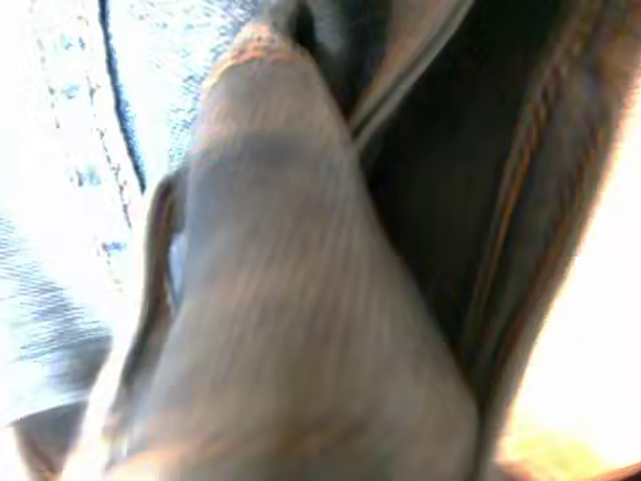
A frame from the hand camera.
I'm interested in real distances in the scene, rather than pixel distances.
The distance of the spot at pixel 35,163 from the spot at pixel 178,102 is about 5.1cm.
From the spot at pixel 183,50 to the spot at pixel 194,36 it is 0.5cm.
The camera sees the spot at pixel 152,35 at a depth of 13.6cm.
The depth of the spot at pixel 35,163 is 14.2cm.
